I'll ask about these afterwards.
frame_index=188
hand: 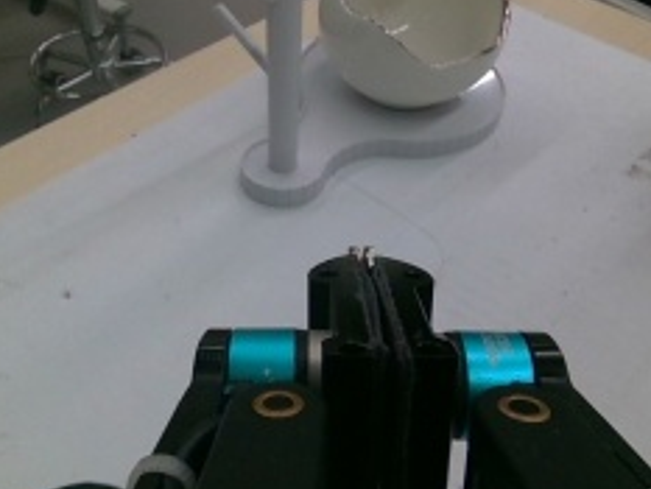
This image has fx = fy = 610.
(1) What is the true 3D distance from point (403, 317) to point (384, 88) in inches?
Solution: Around 14.3 inches.
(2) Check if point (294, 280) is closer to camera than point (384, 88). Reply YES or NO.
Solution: YES.
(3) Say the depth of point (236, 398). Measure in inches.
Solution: Around 2.9 inches.
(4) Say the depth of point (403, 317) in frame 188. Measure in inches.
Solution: Around 3.7 inches.
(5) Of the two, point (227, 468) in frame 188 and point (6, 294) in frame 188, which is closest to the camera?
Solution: Point (227, 468) in frame 188.
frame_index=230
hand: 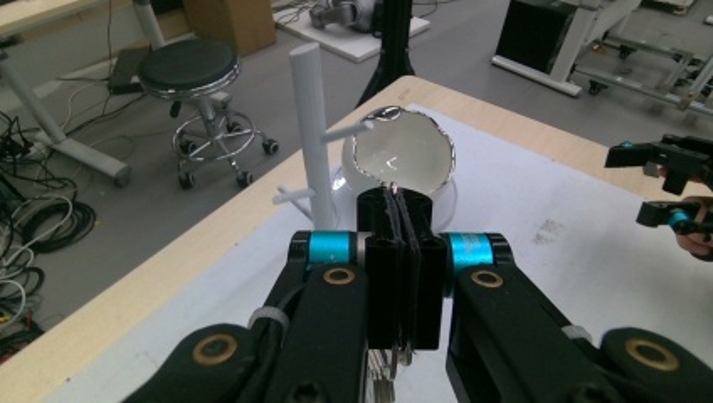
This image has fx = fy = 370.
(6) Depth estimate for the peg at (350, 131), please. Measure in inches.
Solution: Around 10.3 inches.
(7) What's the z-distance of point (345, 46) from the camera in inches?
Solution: Around 84.0 inches.
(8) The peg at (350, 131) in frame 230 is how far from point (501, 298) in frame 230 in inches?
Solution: Around 8.2 inches.
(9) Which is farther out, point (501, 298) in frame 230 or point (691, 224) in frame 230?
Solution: Point (691, 224) in frame 230.
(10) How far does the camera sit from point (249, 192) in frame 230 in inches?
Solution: Around 20.8 inches.
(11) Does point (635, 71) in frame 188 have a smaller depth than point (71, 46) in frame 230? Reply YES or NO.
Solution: YES.
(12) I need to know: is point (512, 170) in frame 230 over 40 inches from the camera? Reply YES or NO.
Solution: NO.
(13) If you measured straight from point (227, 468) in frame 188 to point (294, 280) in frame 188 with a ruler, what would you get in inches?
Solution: Around 12.1 inches.
